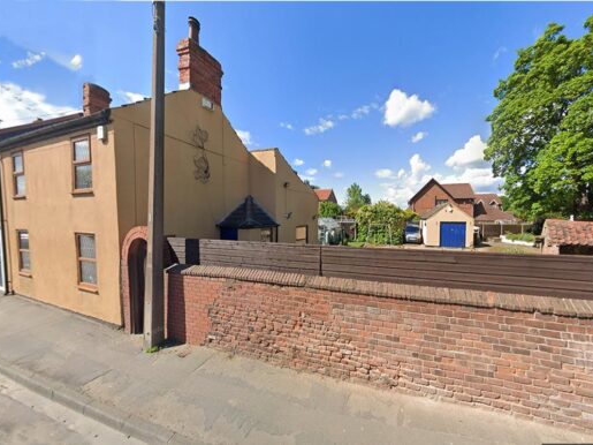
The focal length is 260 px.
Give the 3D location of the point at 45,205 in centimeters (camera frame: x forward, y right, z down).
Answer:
(758, -717, -48)

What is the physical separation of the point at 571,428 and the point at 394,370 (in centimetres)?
210

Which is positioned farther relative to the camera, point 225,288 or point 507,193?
point 507,193

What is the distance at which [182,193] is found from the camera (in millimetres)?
7834

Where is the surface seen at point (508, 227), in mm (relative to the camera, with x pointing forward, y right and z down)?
(33432, 27517, 679)

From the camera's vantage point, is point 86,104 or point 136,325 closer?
point 136,325

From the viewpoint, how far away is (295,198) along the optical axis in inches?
506

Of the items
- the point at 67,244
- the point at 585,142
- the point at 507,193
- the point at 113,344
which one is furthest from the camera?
the point at 507,193

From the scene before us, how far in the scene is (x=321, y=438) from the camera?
3.20 meters

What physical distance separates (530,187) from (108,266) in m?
18.3

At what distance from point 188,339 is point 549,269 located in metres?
6.29

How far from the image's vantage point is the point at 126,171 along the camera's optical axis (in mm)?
6250

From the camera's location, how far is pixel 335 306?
423cm

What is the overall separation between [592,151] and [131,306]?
17.9 metres

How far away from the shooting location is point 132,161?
252 inches

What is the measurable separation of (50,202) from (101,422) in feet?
21.5

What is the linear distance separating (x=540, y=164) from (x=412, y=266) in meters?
13.2

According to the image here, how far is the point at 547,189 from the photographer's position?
12.5 m

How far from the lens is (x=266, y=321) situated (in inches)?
188

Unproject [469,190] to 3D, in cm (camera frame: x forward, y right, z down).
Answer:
(4155, 2782, -509)

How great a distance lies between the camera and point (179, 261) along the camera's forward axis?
5.83 metres

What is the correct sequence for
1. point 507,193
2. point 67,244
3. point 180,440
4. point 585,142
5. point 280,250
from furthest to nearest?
1. point 507,193
2. point 585,142
3. point 67,244
4. point 280,250
5. point 180,440

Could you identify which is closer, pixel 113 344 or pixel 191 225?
pixel 113 344
